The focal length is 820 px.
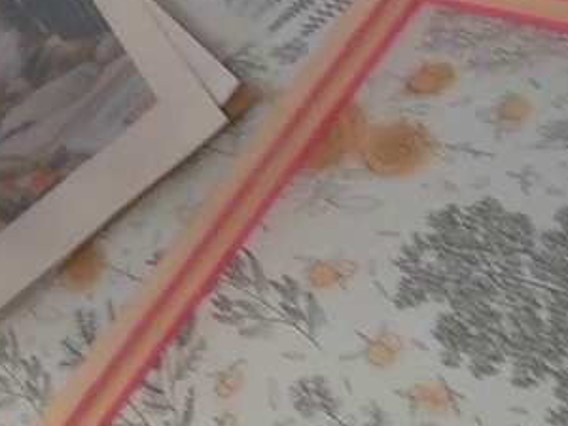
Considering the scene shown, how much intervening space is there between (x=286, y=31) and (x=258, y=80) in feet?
0.108

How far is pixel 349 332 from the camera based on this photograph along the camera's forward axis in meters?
0.346

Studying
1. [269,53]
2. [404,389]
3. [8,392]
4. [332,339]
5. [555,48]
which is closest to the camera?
[404,389]

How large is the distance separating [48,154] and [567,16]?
28.6 centimetres

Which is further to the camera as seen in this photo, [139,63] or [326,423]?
[139,63]

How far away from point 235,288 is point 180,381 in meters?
0.050

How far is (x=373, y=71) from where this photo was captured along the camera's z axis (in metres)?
0.416

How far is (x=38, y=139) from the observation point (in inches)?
19.42

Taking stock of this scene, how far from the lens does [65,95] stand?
50.3 centimetres

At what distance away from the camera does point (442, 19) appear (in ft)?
1.364

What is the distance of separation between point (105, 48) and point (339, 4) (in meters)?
0.153

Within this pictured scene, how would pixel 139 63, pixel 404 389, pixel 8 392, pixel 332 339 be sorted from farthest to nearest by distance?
1. pixel 139 63
2. pixel 8 392
3. pixel 332 339
4. pixel 404 389

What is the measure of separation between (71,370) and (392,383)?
165 millimetres

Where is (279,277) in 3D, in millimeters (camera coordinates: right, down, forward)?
(-4, 30, 375)

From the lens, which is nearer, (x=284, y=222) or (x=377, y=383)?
(x=377, y=383)

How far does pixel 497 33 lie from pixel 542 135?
64 millimetres

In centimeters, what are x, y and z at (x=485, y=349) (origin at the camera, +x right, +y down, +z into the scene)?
(7.4, 5.2, 32.1)

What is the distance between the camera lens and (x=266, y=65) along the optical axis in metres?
0.450

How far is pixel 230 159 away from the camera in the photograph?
425 millimetres

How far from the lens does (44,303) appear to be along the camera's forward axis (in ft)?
1.400

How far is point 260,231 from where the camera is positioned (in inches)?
15.45

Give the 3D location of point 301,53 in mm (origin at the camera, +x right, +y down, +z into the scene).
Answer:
(7, -83, 444)
